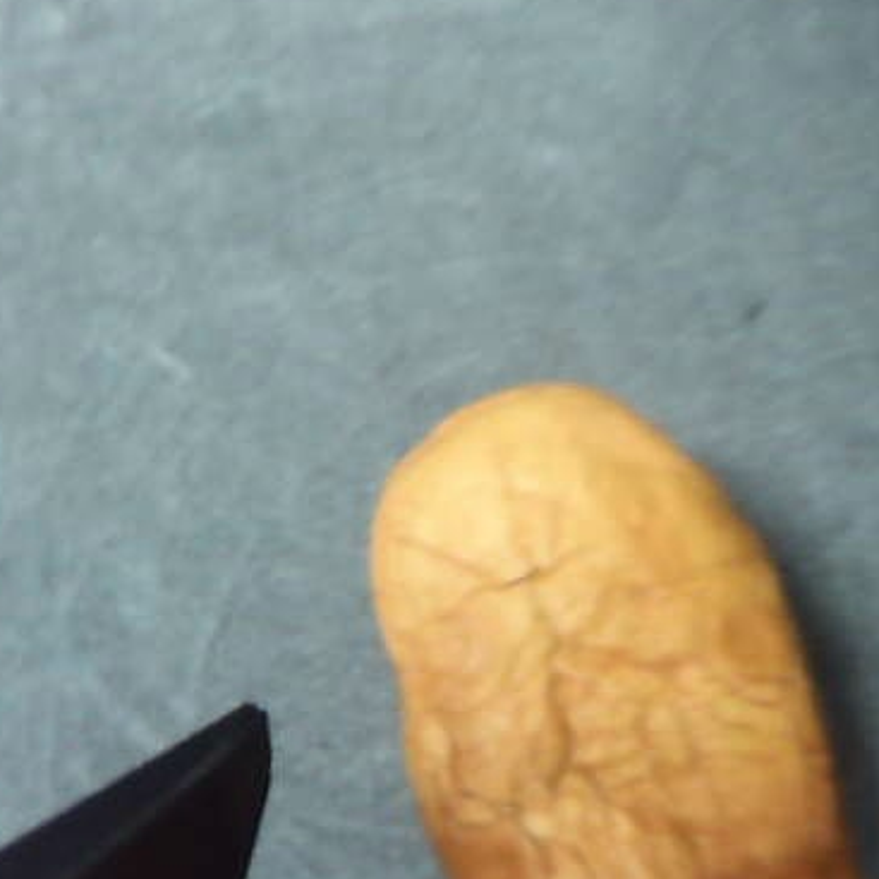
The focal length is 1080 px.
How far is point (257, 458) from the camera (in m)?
0.18
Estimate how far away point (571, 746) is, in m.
0.13
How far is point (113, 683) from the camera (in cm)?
17.3
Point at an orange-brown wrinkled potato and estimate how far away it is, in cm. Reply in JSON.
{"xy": [621, 762], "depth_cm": 12.8}
